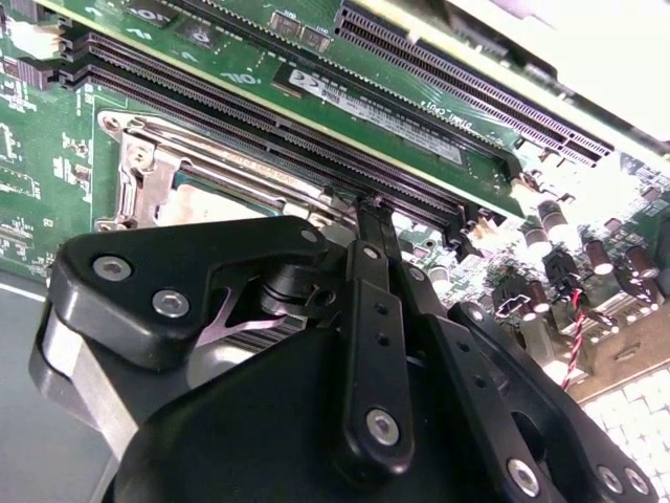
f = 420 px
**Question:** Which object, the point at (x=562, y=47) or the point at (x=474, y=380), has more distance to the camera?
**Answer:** the point at (x=474, y=380)

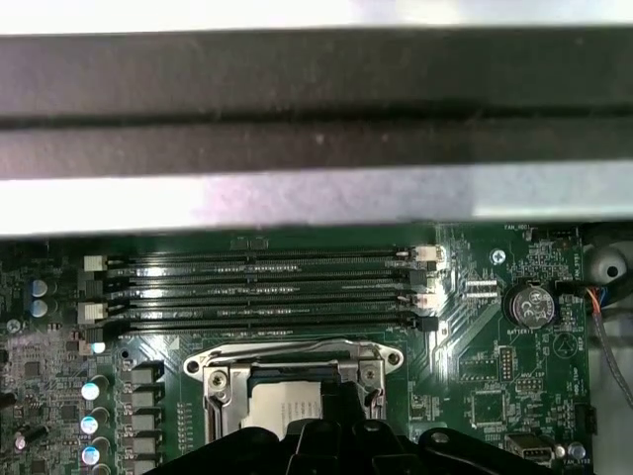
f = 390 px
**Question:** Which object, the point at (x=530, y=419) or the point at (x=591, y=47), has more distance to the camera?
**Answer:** the point at (x=530, y=419)

